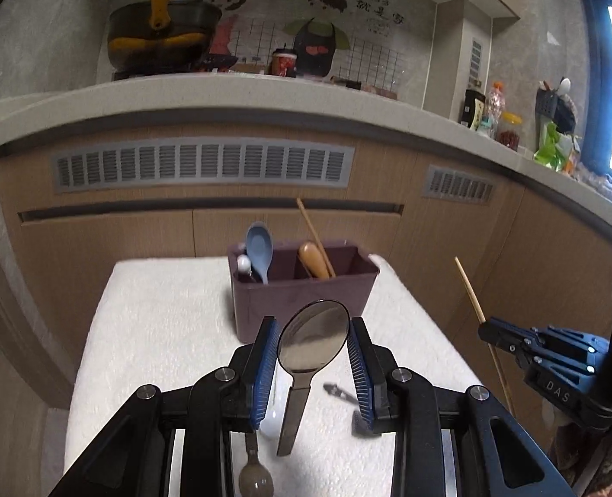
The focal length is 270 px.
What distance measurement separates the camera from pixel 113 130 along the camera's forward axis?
330 millimetres

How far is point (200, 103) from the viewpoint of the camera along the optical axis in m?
0.34

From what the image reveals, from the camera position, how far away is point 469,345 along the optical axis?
81.1cm

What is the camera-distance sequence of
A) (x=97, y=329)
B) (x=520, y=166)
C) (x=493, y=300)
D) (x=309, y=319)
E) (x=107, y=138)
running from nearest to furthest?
(x=309, y=319) < (x=97, y=329) < (x=107, y=138) < (x=520, y=166) < (x=493, y=300)

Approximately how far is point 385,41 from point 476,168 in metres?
0.71

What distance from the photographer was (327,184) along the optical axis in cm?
49.5

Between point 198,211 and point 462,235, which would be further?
point 462,235

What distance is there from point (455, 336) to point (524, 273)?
39.8cm

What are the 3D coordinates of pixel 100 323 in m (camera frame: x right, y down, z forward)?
(-0.305, 0.109, 0.296)

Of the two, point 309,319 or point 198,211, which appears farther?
point 198,211

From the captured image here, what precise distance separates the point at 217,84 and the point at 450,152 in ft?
1.67

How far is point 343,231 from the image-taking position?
558mm

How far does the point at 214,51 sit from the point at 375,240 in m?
0.84

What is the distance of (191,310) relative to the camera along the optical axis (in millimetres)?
366

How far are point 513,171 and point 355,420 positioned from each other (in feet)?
2.64

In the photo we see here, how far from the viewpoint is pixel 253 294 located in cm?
28.5

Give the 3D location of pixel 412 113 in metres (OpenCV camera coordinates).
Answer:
(0.202, -0.259, 0.431)

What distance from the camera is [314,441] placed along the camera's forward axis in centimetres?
22.7

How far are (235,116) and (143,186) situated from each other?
0.20 metres

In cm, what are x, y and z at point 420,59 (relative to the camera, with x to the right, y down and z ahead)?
(50.2, -84.7, 88.5)

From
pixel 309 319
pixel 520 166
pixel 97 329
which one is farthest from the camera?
pixel 520 166

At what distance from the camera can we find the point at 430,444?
0.04 m

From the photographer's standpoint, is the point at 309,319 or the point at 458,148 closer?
the point at 309,319
